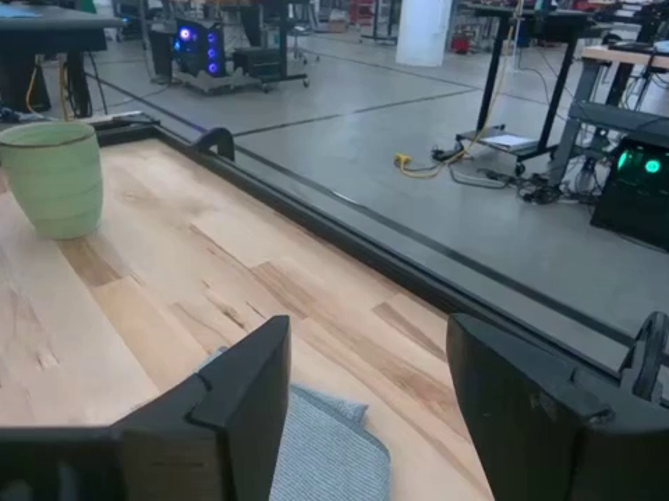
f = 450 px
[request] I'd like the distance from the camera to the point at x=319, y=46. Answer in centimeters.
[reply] about 596.3 centimeters
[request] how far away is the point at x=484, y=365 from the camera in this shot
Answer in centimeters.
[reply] about 8.6 centimeters
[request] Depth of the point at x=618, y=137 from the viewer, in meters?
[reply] about 2.593 meters
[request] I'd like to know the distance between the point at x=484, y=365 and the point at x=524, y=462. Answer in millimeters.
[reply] about 18 millimeters
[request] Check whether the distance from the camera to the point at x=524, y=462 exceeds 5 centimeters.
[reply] yep
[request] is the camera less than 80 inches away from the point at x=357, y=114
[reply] nope
